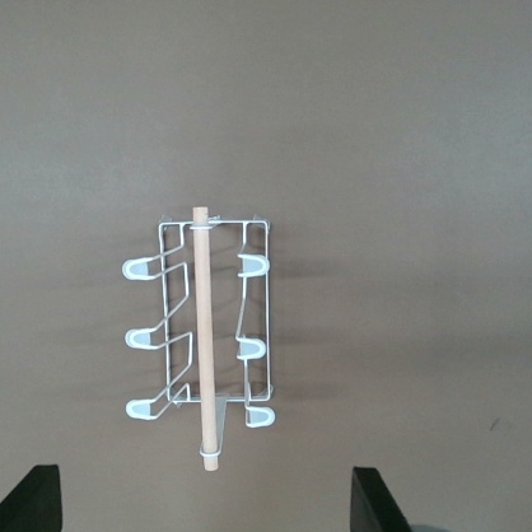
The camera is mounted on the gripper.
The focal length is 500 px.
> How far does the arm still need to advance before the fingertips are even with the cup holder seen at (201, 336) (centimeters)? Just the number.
29.0
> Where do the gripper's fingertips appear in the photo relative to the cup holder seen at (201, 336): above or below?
below
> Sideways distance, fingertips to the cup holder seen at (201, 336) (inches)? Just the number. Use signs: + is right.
-0.9
